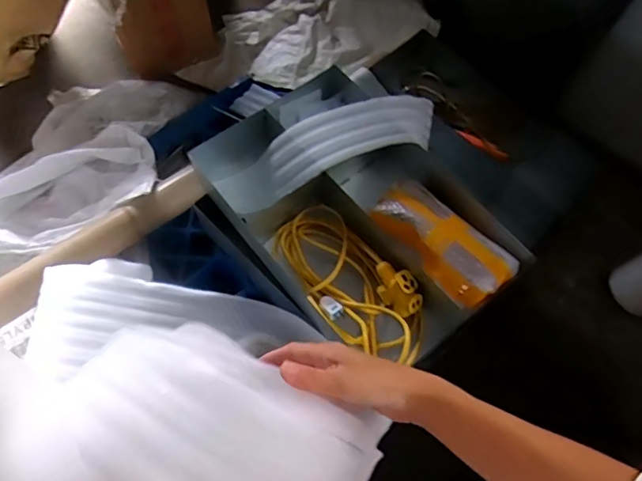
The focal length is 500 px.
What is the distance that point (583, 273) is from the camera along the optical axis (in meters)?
1.454

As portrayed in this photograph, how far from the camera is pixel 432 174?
42.01 inches

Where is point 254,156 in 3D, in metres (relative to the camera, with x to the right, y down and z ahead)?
(-0.140, -0.179, 1.067)

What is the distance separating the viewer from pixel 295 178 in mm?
1021

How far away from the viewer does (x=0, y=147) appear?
5.424 ft

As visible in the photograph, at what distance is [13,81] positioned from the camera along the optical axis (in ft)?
5.406

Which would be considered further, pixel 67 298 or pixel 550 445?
pixel 67 298

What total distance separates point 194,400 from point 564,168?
3.671 ft

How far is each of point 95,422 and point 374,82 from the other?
106.6cm

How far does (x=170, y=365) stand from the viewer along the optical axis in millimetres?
430

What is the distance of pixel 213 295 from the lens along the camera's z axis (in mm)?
1002

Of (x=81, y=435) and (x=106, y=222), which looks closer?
(x=81, y=435)

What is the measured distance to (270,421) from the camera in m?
0.404

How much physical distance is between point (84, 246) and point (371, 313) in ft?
2.208

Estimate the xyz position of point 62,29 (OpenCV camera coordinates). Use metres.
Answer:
(-0.881, -0.717, 1.706)

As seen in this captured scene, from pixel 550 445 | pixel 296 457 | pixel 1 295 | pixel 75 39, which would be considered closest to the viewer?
pixel 550 445

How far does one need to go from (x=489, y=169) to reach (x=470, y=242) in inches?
15.09

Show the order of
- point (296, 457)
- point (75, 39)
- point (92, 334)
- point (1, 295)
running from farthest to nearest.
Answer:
point (75, 39) → point (1, 295) → point (92, 334) → point (296, 457)

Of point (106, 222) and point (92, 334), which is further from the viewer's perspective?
point (106, 222)

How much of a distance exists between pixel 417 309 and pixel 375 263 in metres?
0.129

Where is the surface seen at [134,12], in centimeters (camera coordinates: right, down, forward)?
(-53.8, -65.6, 144.3)

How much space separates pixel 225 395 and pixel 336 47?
4.710 feet

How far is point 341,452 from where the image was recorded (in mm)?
413
